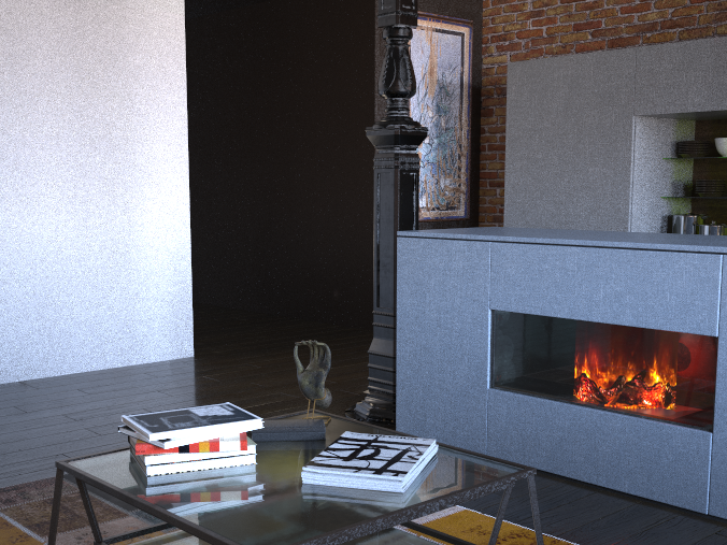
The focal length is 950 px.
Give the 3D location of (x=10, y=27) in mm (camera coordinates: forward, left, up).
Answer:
(4870, 1784, 1235)

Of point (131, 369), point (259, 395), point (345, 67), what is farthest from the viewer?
point (345, 67)

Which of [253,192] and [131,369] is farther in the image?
[253,192]

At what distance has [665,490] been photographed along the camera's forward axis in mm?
3025

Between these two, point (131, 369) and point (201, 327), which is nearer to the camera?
point (131, 369)

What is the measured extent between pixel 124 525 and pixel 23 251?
2547 mm

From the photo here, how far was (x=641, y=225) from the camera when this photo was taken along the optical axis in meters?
5.77

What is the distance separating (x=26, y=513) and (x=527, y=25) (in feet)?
17.4

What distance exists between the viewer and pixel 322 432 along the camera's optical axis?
231 cm

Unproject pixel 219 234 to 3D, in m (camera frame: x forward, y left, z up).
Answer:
(8.09, 1.22, 0.32)

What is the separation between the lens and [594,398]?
3225 millimetres

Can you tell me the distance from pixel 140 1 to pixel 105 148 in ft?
2.77

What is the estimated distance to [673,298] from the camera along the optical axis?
2.97 meters

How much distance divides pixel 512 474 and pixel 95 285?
3.73 m

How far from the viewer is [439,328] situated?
12.2ft

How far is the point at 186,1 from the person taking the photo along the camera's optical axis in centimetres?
742

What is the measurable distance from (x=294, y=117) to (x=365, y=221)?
3.58ft

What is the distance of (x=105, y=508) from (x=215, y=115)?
547cm

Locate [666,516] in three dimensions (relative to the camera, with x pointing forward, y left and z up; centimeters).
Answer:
(295, -94, -76)

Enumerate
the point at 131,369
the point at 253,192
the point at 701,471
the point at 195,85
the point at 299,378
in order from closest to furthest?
the point at 299,378 → the point at 701,471 → the point at 131,369 → the point at 253,192 → the point at 195,85

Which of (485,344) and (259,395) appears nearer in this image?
(485,344)

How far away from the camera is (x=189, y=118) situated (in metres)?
8.30

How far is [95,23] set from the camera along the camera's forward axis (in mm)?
5183
